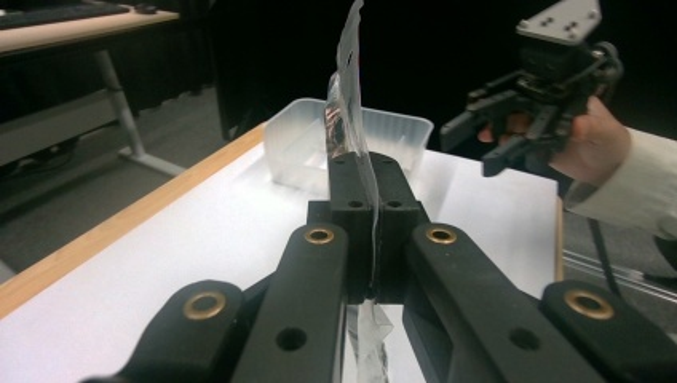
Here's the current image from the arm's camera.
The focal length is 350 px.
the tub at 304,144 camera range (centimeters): 58.1
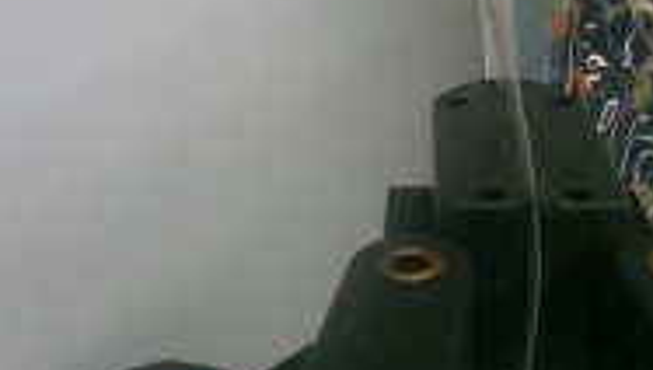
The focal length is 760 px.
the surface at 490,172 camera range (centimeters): 9.2
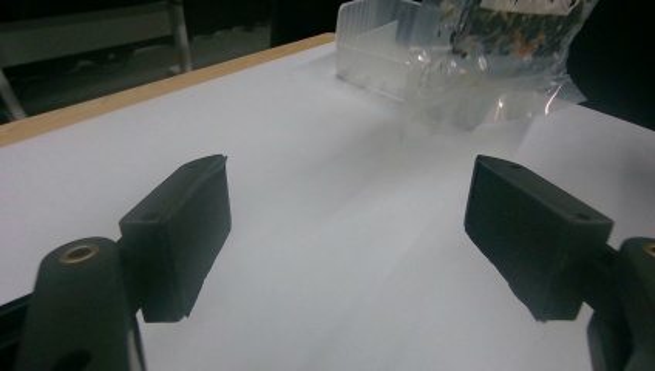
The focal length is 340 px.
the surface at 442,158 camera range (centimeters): 36.1
